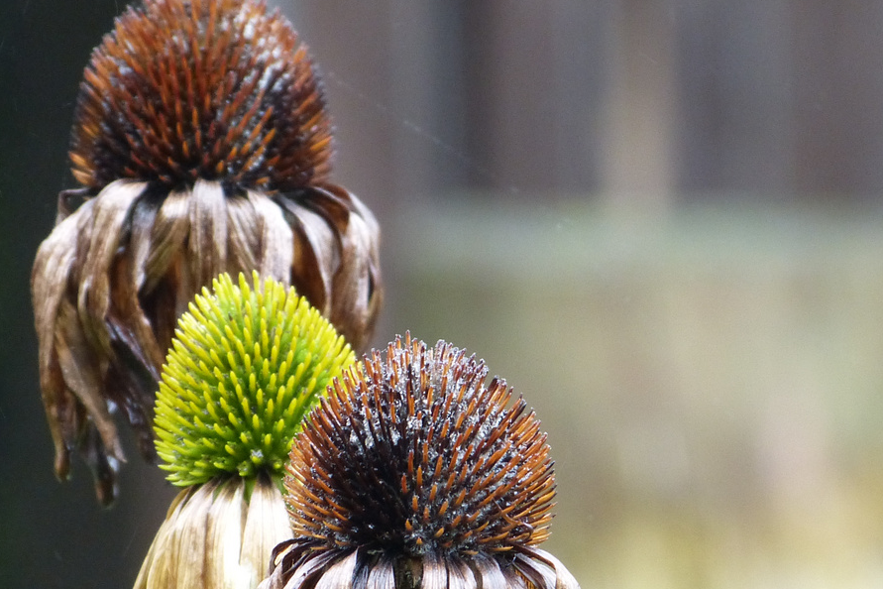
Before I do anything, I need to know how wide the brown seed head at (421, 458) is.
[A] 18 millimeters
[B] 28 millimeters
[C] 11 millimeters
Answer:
[B]
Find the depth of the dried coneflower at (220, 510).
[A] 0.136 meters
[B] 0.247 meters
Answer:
[B]
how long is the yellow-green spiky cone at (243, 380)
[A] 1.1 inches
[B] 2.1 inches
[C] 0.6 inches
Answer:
[A]
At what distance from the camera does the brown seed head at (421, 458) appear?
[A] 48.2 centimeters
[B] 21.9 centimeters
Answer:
[B]
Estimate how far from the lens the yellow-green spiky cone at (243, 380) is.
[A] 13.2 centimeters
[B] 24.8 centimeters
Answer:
[B]
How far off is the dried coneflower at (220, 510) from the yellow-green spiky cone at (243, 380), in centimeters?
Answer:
1.6 centimeters
